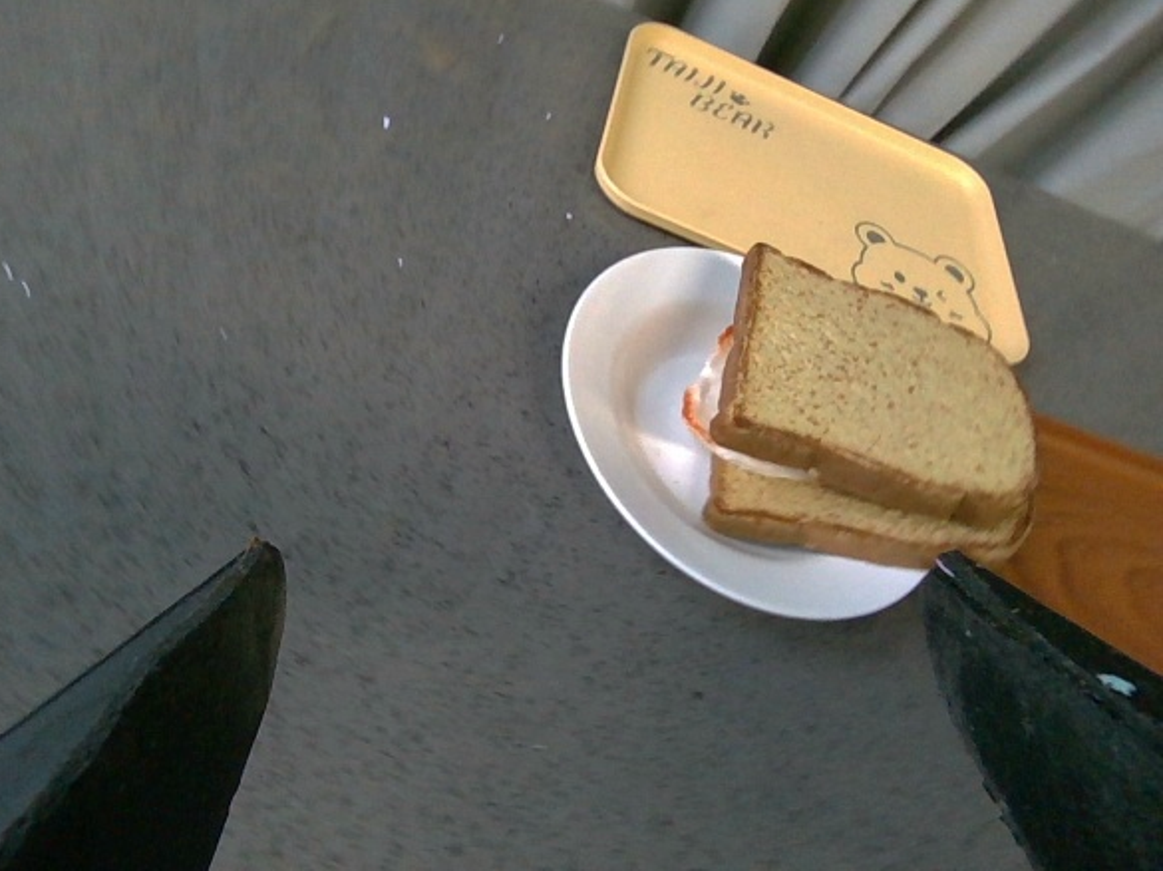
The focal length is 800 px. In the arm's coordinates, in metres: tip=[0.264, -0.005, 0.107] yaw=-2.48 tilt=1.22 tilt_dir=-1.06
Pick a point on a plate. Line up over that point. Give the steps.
Plate: at (635, 382)
Going straight down, the gripper lands at: (297, 835)
Offset right in the picture ≈ 0.120 m
Offset up in the picture ≈ 0.200 m
Picture right, in the arm's axes = (cos(yaw), sin(yaw)) = (cos(-2.48), sin(-2.48)) = (-0.789, -0.614)
Picture up, in the arm's axes = (-sin(yaw), cos(yaw)) = (0.614, -0.789)
Move = offset right × picture right + offset up × picture up = 0.120 × (-0.789, -0.614) + 0.200 × (0.614, -0.789) = (0.028, -0.231) m
Target = tip + move = (0.264, -0.005) + (0.028, -0.231) = (0.292, -0.236) m
Length of the move = √(0.028² + (-0.231)²) = 0.233 m
Lined up to begin with (within 0.02 m)? 0.233 ≥ 0.02, so no
